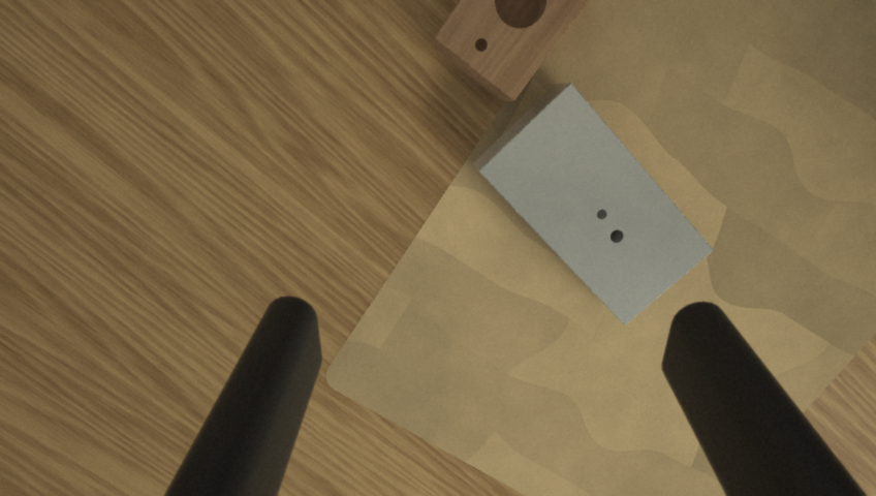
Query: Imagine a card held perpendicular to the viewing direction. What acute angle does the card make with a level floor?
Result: 15°
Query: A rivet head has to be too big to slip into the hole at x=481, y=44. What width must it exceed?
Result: 0.6cm
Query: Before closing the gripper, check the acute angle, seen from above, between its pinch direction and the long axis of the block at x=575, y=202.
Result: 46°
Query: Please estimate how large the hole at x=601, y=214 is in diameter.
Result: 0.5cm
